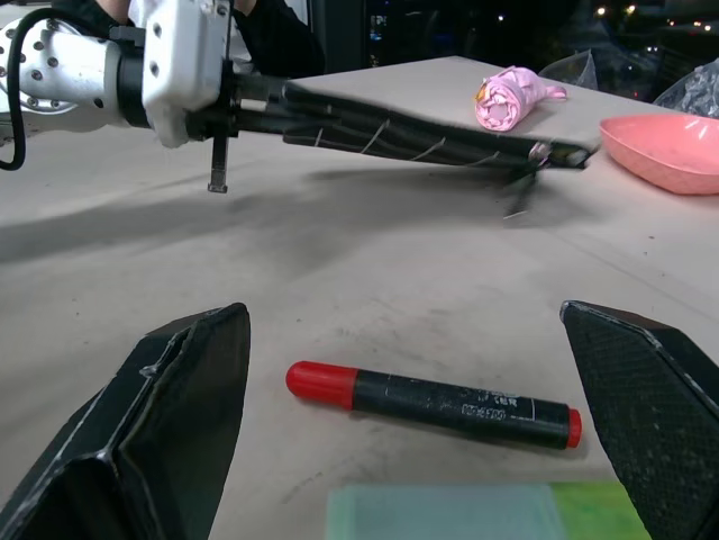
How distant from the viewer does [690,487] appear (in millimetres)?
62

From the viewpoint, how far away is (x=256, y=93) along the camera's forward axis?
0.819 feet

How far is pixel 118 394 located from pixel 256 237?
259 millimetres

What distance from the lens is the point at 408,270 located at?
0.284 meters

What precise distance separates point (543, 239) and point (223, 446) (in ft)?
0.955

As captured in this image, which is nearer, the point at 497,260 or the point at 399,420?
the point at 399,420

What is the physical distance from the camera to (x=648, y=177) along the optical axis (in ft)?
1.259

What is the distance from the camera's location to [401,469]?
0.177m

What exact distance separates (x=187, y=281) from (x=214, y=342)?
0.694ft

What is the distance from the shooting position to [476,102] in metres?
0.487

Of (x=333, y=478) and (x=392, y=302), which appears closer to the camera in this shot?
(x=333, y=478)

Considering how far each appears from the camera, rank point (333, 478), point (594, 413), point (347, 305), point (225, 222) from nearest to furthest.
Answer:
1. point (594, 413)
2. point (333, 478)
3. point (347, 305)
4. point (225, 222)

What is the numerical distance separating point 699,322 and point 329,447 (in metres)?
0.218

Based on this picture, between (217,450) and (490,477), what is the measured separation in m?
0.135

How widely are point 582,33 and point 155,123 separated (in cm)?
106.4

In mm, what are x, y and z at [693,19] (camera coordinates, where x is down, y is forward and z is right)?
(-487, 837, 644)

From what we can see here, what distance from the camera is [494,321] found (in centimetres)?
24.6

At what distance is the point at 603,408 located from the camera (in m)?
0.084

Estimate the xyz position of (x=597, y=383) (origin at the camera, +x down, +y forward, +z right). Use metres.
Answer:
(0.022, 0.086, 0.047)

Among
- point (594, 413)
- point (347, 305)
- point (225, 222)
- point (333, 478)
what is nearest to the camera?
point (594, 413)

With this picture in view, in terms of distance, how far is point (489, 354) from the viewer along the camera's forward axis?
0.742ft

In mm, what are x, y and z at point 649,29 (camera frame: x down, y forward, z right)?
(-495, 883, 592)

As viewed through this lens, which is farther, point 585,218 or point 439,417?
point 585,218
